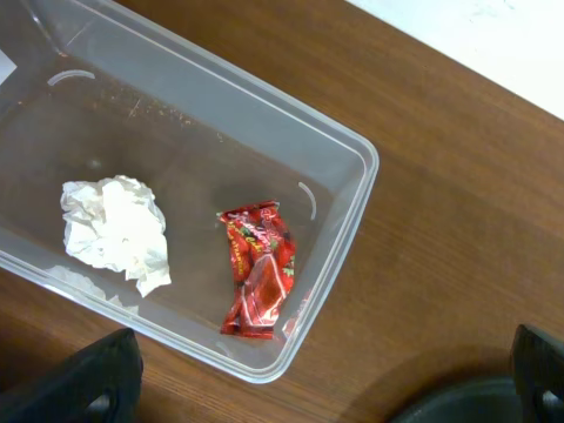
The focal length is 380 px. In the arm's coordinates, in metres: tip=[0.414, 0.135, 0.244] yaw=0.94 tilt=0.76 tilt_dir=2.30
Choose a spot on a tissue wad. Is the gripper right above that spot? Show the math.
Tissue wad: at (114, 239)
Where the gripper would land: (273, 329)
Error right in the image ~ -0.126 m
Error up in the image ~ 0.065 m
Image right, in the arm's axes = (cos(yaw), sin(yaw)) = (cos(0.94), sin(0.94)) = (0.590, 0.808)
Image up, in the arm's axes = (-sin(yaw), cos(yaw)) = (-0.808, 0.590)
Move = error right * image right + error up * image up = -0.126 * (0.590, 0.808) + 0.065 * (-0.808, 0.590) = (-0.127, -0.063) m
Goal = tip + move = (0.414, 0.135) + (-0.127, -0.063) = (0.287, 0.072) m
Distance to move = sqrt((-0.127)**2 + (-0.063)**2) = 0.142 m
Lined up (within 0.02 m)? 0.142 >= 0.02, so no
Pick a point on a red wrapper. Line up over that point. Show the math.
Red wrapper: at (261, 242)
Where the gripper would land: (273, 329)
Error right in the image ~ -0.014 m
Error up in the image ~ 0.069 m
Image right, in the arm's axes = (cos(yaw), sin(yaw)) = (cos(0.94), sin(0.94)) = (0.590, 0.808)
Image up, in the arm's axes = (-sin(yaw), cos(yaw)) = (-0.808, 0.590)
Move = error right * image right + error up * image up = -0.014 * (0.590, 0.808) + 0.069 * (-0.808, 0.590) = (-0.064, 0.029) m
Goal = tip + move = (0.414, 0.135) + (-0.064, 0.029) = (0.350, 0.164) m
Distance to move = sqrt((-0.064)**2 + 0.029**2) = 0.070 m
Lined up before moving (within 0.02 m)? 0.070 >= 0.02, so no
